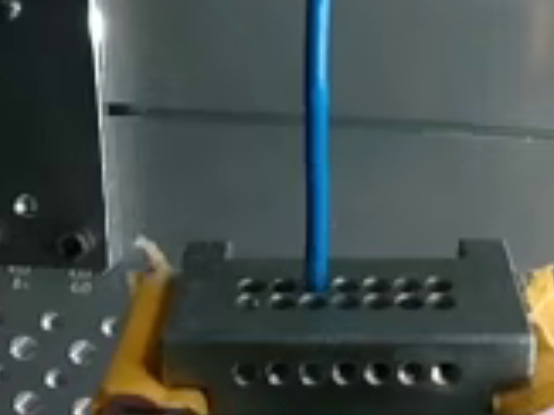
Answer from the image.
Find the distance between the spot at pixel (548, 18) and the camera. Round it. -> 27cm
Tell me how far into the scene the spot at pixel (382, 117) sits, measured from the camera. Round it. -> 28cm
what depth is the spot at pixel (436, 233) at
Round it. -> 29cm
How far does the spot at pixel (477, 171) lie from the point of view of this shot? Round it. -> 28cm
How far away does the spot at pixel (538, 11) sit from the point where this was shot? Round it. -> 27cm
